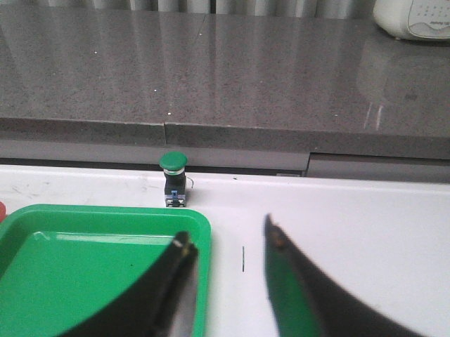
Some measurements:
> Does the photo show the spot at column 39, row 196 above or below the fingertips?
above
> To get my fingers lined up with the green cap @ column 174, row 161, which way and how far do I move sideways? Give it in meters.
left by 0.073m
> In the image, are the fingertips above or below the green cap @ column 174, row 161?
below
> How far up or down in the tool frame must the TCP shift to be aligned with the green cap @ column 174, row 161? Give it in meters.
down by 0.098m
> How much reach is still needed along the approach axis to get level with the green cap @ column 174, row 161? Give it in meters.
0.349m
